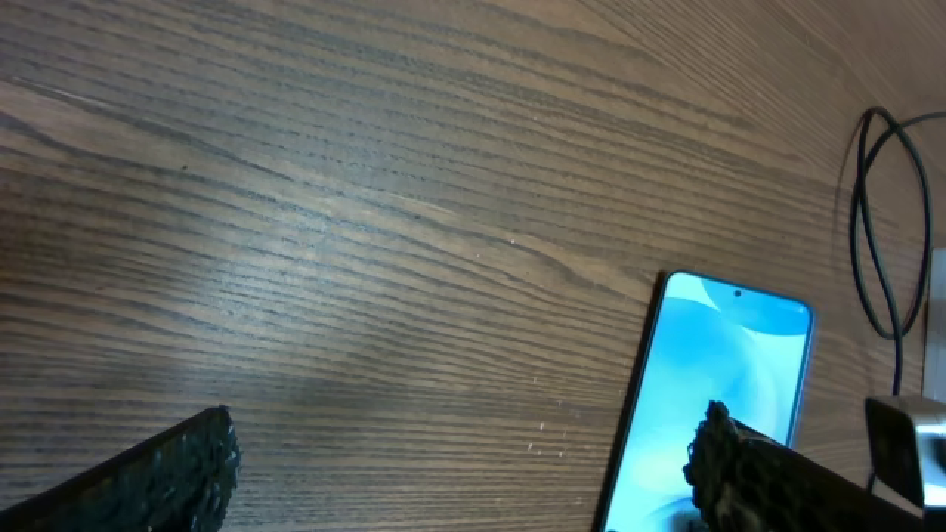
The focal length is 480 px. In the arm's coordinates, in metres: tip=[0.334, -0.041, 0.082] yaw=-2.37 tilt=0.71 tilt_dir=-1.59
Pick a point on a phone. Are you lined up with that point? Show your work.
Phone: pixel (725, 353)
Going straight down, the gripper lands at: (336, 363)
Error right in the picture ≈ 0.226 m
Error up in the picture ≈ -0.012 m, ignoring height (the point only appears above the landing spot because of the viewpoint)
Picture right, in the arm's axes = (cos(yaw), sin(yaw)) = (cos(-2.37), sin(-2.37)) = (-0.717, -0.697)
Picture up, in the arm's axes = (-sin(yaw), cos(yaw)) = (0.697, -0.717)
Move = error right × picture right + error up × picture up = 0.226 × (-0.717, -0.697) + (-0.012) × (0.697, -0.717) = (-0.170, -0.149) m
Goal = tip + move = (0.334, -0.041) + (-0.170, -0.149) = (0.164, -0.190) m
Length of the move = √((-0.170)² + (-0.149)²) = 0.226 m
Lined up (within 0.02 m)? 0.226 ≥ 0.02, so no
